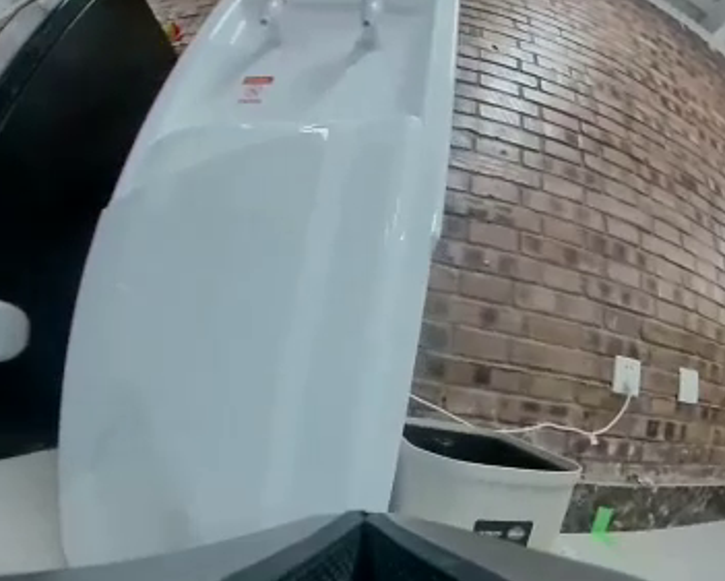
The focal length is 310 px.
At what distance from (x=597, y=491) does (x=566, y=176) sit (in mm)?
747

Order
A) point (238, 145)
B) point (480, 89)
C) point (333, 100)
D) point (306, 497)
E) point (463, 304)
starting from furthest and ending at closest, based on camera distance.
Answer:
1. point (480, 89)
2. point (463, 304)
3. point (333, 100)
4. point (238, 145)
5. point (306, 497)

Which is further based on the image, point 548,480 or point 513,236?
point 513,236

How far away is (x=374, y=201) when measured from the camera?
237 millimetres

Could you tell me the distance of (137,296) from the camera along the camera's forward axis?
0.739 feet

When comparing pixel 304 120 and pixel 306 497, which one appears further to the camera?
pixel 304 120

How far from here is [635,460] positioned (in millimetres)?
526

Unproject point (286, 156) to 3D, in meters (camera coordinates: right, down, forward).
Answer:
(-0.061, -0.110, 0.250)

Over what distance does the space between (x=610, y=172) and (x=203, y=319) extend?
3.253ft

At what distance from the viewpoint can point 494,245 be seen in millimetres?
656

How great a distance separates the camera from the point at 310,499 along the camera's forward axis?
19.9cm

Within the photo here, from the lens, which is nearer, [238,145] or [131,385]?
[131,385]

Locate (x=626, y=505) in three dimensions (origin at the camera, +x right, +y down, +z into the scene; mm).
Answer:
(631, 461, 481)

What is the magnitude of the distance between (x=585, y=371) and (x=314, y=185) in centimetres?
67.2

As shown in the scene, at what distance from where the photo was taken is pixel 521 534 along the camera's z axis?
0.206 metres

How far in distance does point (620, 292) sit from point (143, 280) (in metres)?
0.889

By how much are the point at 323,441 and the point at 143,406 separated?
0.148 m

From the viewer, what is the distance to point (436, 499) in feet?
0.713

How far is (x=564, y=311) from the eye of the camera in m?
0.619

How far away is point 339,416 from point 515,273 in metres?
0.564

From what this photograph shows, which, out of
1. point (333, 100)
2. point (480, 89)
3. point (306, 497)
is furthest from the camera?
point (480, 89)

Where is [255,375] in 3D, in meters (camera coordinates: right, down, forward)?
(-0.078, 0.059, 0.212)

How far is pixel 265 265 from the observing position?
0.756 feet
